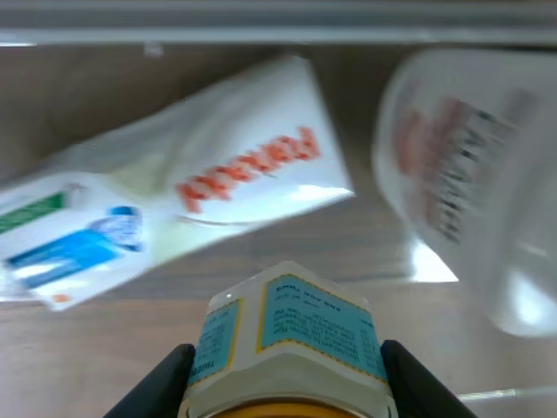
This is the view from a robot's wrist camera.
Give the depth of point <122, 406> relative to the camera. No need to be exact.

7cm

Check whether the camera can see a white bottle.

Yes

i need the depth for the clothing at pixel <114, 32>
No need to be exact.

Not in the image

